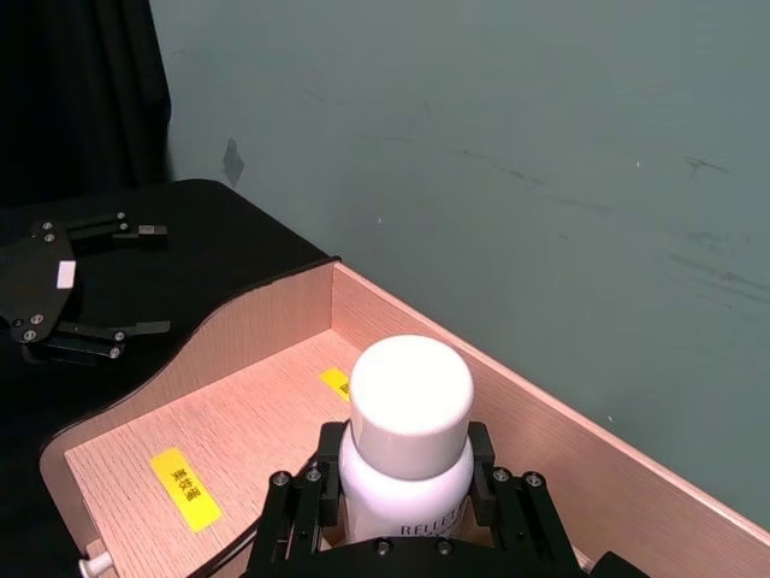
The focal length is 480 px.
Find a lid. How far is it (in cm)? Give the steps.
Pixel: (410, 382)
Edges: (411, 335), (411, 478)
Apparent size = 478 - 335 = 143 px
Real size ≈ 3.9 cm
Distance = focal length · real size / apparent size = 480 · 3.9 / 143 = 13.1 cm
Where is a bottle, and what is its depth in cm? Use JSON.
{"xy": [404, 450], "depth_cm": 11.9}
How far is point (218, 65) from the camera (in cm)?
68.5
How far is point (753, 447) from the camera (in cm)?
31.1
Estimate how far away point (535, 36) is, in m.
0.334
